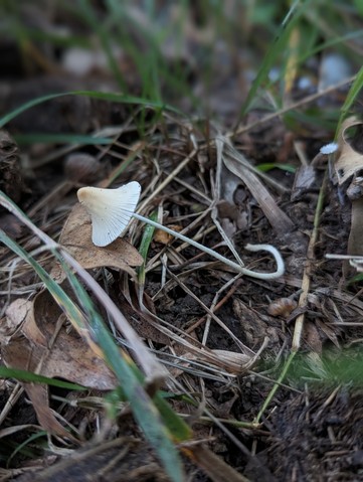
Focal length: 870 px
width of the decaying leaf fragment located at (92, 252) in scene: 25mm
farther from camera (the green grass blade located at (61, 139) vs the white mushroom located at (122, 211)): the green grass blade
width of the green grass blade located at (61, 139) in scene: 4mm
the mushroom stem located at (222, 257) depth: 310mm
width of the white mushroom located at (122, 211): 24mm
